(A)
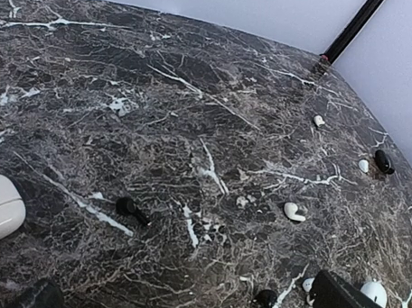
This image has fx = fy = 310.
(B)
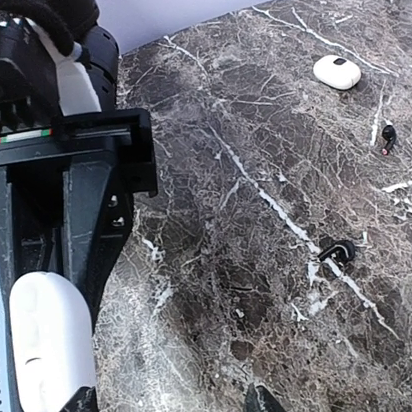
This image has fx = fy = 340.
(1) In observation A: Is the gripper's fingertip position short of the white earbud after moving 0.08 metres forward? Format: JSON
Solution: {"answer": true}
